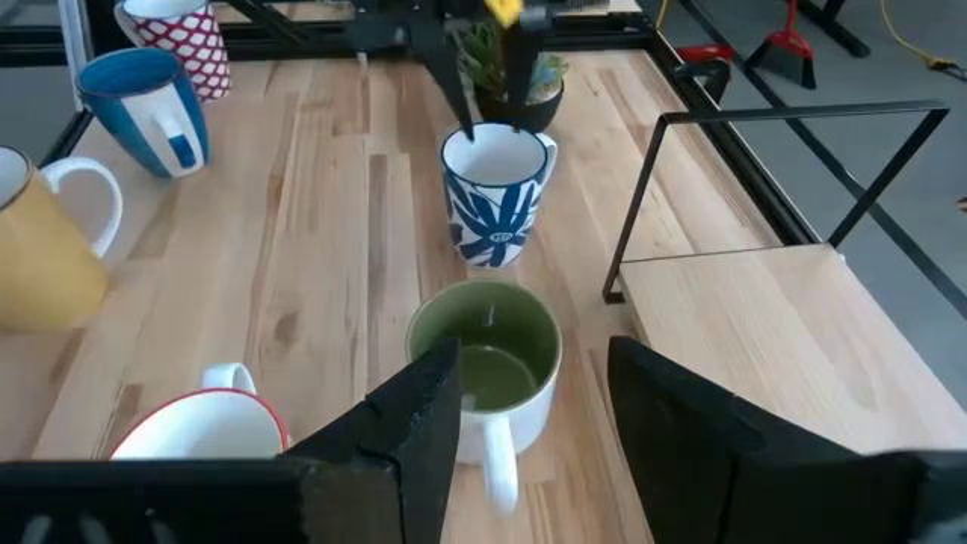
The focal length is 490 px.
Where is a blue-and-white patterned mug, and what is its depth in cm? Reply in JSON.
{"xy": [499, 166], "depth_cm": 41.0}
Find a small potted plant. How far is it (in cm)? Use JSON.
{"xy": [478, 40], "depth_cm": 51.3}
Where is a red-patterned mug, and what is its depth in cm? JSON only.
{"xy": [173, 24], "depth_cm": 50.8}
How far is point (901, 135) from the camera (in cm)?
221.2
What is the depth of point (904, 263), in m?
1.763
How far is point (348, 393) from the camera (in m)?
0.365
